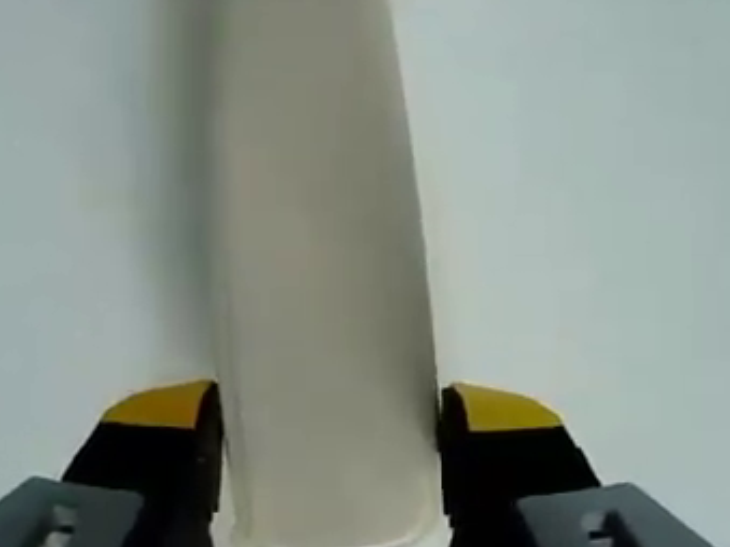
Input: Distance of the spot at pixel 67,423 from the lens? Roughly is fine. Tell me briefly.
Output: The camera is 5 inches from the spot at pixel 67,423.
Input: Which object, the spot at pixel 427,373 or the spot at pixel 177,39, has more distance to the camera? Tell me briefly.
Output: The spot at pixel 177,39 is farther.
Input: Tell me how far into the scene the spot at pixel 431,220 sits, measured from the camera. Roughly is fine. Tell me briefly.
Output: 6 inches from the camera.
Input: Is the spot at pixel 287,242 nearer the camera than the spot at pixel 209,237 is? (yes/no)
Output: Yes.
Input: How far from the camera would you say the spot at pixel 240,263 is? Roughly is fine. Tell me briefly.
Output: Roughly 4 inches.
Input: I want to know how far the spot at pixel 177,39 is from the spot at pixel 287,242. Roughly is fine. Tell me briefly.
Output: It's about 4 inches.
